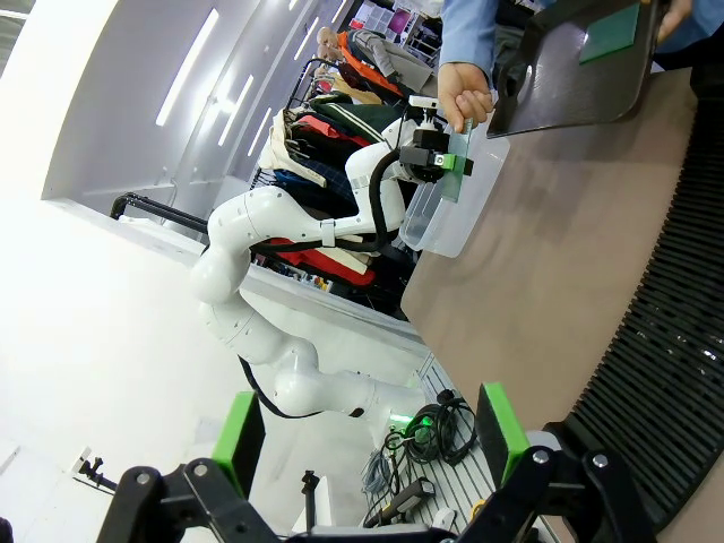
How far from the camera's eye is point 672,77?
0.40 m

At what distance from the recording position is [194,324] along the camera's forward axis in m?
1.98

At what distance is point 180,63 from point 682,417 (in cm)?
356.0

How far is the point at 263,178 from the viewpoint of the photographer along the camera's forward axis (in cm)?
215.7

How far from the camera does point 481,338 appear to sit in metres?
0.68

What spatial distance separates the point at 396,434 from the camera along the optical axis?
0.97 metres

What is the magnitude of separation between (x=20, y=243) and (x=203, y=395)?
4.573 feet

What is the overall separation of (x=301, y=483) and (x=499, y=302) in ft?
6.60

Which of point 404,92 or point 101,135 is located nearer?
point 101,135

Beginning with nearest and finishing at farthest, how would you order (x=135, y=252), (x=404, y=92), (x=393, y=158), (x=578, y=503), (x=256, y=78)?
1. (x=578, y=503)
2. (x=393, y=158)
3. (x=135, y=252)
4. (x=404, y=92)
5. (x=256, y=78)

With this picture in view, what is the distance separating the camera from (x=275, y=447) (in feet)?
6.98

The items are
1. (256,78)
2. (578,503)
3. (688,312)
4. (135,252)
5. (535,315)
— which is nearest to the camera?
(578,503)

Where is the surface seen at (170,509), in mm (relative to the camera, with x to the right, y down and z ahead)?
(-57, 67, 98)

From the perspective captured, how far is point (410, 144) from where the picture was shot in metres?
0.70

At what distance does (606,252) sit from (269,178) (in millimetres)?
1950

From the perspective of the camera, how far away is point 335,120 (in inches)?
74.80

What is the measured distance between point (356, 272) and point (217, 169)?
4344mm

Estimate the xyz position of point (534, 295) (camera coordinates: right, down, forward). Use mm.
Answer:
(258, 22, 580)

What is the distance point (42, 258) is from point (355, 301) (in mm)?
1949

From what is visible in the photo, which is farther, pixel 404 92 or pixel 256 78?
pixel 256 78

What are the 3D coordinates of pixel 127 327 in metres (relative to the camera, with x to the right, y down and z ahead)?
(-1.263, 0.246, 1.934)

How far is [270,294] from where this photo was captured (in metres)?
2.05

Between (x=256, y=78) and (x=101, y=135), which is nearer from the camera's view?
(x=101, y=135)
